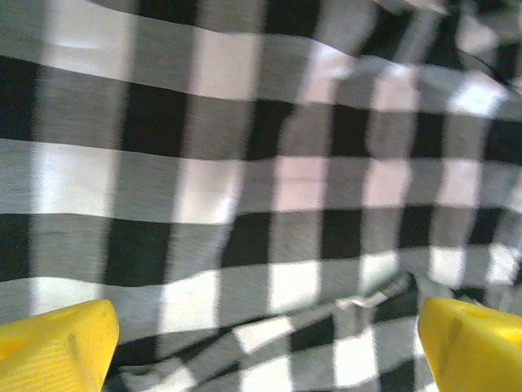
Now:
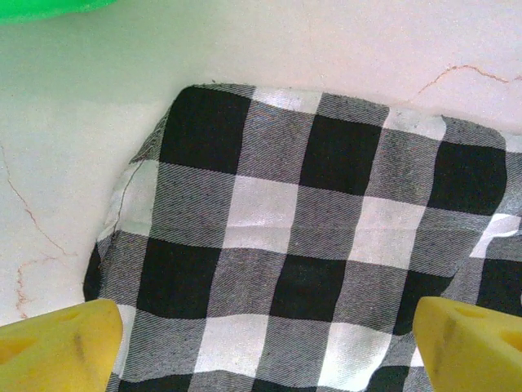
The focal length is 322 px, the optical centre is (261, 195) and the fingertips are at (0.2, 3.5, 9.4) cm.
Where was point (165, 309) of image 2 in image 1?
out of view
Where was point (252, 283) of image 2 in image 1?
[90, 113]
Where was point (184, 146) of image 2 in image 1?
out of view
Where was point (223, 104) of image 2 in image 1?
out of view
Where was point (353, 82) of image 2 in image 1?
out of view
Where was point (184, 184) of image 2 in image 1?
out of view
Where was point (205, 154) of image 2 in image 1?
out of view
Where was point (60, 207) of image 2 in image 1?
out of view
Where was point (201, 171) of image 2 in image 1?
out of view
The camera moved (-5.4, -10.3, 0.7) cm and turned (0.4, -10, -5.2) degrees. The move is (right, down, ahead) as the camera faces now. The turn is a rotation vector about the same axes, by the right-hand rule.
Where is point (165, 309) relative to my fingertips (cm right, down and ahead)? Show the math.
In image 1: out of view, so can't triangulate
Estimated depth ≈ 17.2 cm
Right of the camera = (x − centre x) × depth ÷ focal length = (165 − 261) × 17.2 ÷ 322 = -5.1 cm
Down from the camera = (y − centre y) × depth ÷ focal length = (309 − 195) × 17.2 ÷ 322 = 6.1 cm
From the fingertips = (right, down, depth) − fingertips = (-5.1, 6.1, 17.2) − (0.2, 3.5, 9.4) = (-5.3, 2.6, 7.8) cm
Between the fingers? no
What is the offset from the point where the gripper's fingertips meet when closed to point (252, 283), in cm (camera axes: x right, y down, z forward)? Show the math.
In image 1: (90, 113)
Lens distortion: small
With the camera's turn undone = (90, 113) rotated by (-0.4, 10, 5.2) degrees = (164, 109)
Parallax in y = 109 − 283 = -174 px
Pixels from centre = 109 − 195 = -86 px
Depth = (focal length × move down − pixels from centre × move ahead) ÷ parallax = (322 × (-10.3) − (-86) × 0.7) ÷ (-174) = (-3316.6 − (-60.2)) ÷ (-174) = -3256.4 ÷ (-174) = 18.7 cm
Right of the camera = (x − centre x) × depth ÷ focal length = (252 − 261) × 18.7 ÷ 322 = -0.5 cm
Down from the camera = (y − centre y) × depth ÷ focal length = (283 − 195) × 18.7 ÷ 322 = 5.1 cm
From the fingertips = (right, down, depth) − fingertips = (-0.5, 5.1, 18.7) − (0.2, 3.5, 9.4) = (-0.7, 1.6, 9.3) cm
Between the fingers? no
